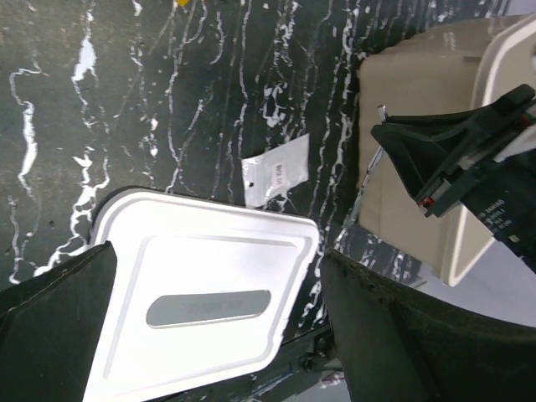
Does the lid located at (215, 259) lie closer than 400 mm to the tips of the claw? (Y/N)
Y

